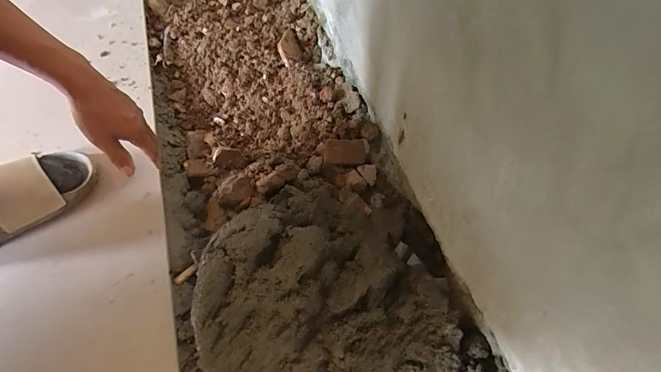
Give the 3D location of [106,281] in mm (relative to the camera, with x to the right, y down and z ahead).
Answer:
(-308, 131, 458)

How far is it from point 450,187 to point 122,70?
63.3 cm

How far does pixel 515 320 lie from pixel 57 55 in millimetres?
532

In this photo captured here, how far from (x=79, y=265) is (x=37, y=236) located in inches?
3.35

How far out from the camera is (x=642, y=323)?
0.18 m

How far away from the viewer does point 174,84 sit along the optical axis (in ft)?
2.18

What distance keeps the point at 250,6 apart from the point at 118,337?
2.319 feet

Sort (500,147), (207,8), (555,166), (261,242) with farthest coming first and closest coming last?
1. (207,8)
2. (261,242)
3. (500,147)
4. (555,166)

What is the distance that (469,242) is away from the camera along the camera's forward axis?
0.35 m

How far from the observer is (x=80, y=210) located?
0.51 meters

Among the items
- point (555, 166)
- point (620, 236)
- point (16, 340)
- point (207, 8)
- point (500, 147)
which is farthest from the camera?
point (207, 8)

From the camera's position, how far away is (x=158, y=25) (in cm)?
72.4

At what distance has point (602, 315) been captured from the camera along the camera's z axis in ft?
0.69

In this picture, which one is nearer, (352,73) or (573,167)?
(573,167)

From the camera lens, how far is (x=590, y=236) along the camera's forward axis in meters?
0.20

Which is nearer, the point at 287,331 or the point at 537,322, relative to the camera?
the point at 537,322

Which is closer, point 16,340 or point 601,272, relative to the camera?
point 601,272

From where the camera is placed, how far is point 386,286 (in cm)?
42.5

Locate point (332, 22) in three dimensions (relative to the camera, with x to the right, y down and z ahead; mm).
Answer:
(3, -296, 602)

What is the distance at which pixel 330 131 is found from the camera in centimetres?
58.3

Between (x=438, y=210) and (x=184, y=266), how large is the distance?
365 mm

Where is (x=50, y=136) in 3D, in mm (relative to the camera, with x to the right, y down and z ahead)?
(-524, -93, 623)

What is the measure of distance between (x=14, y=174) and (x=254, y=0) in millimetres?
580
